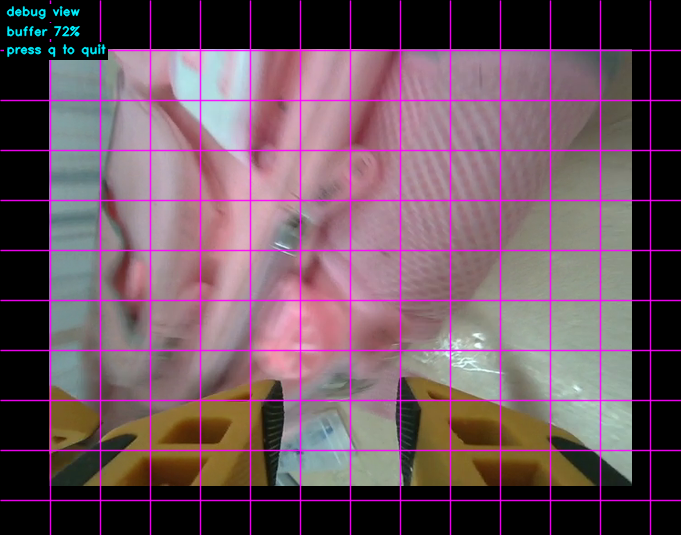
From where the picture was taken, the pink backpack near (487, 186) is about 9 cm away.
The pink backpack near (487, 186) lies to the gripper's right.
